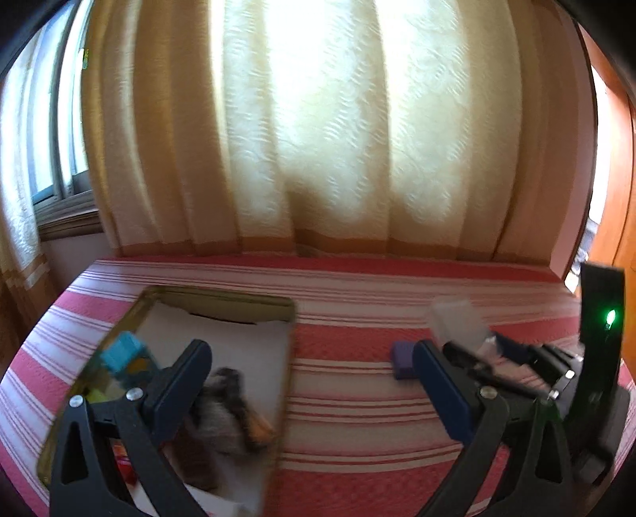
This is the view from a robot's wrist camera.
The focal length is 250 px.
The camera depth at pixel (x=420, y=309) is 0.309m.
Pixel (x=334, y=77) has a depth from the camera of 0.253m.
The distance from the camera to pixel (x=345, y=377) comes out to 0.222m.
In the real scene, pixel (x=367, y=90) and pixel (x=420, y=309) are separated by 0.307m, point to point.
Pixel (x=345, y=377) lies at a distance from pixel (x=227, y=70) of about 0.401m.
From the viewpoint of this photo, pixel (x=250, y=315) is 0.266m away.
Pixel (x=227, y=70) sits 0.227m from the camera.
Looking through the camera, pixel (x=367, y=90) is about 0.251m away.
